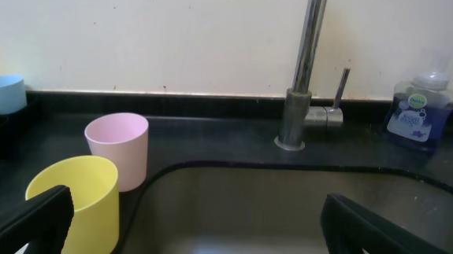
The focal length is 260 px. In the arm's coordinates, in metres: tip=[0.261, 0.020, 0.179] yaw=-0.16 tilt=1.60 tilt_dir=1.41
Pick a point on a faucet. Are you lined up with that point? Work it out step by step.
Faucet: pixel (301, 115)
Spot straight below the gripper: below the image
Gap right in the image ≈ 0.146 m
Gap up in the image ≈ 0.274 m
Image right, in the arm's axes = (cos(yaw), sin(yaw)) = (cos(-0.16), sin(-0.16)) = (0.987, -0.159)
Image up, in the arm's axes = (-sin(yaw), cos(yaw)) = (0.159, 0.987)
Move = gap right × image right + gap up × image up = 0.146 × (0.987, -0.159) + 0.274 × (0.159, 0.987) = (0.188, 0.247) m
Target = tip + move = (0.261, 0.020) + (0.188, 0.247) = (0.449, 0.267) m
Distance to move = √(0.188² + 0.247²) = 0.310 m
Lined up (within 0.02 m)? 0.310 ≥ 0.02, so no
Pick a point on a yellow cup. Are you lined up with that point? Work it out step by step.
Yellow cup: pixel (86, 172)
Spot straight below the gripper: below the image
Gap right in the image ≈ -0.118 m
Gap up in the image ≈ 0.127 m
Image right, in the arm's axes = (cos(yaw), sin(yaw)) = (cos(-0.16), sin(-0.16)) = (0.987, -0.159)
Image up, in the arm's axes = (-sin(yaw), cos(yaw)) = (0.159, 0.987)
Move = gap right × image right + gap up × image up = -0.118 × (0.987, -0.159) + 0.127 × (0.159, 0.987) = (-0.096, 0.144) m
Target = tip + move = (0.261, 0.020) + (-0.096, 0.144) = (0.165, 0.164) m
Distance to move = √((-0.096)² + 0.144²) = 0.173 m
Lined up (within 0.02 m)? 0.173 ≥ 0.02, so no
